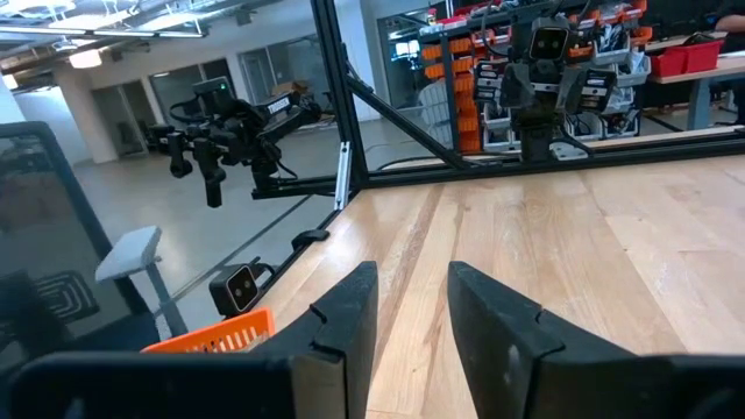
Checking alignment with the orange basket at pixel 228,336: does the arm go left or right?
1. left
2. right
1
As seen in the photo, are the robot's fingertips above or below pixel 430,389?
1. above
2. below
1
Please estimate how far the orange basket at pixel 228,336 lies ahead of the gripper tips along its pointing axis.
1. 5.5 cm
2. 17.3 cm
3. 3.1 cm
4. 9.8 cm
2
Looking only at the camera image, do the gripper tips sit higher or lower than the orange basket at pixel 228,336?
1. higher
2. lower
1
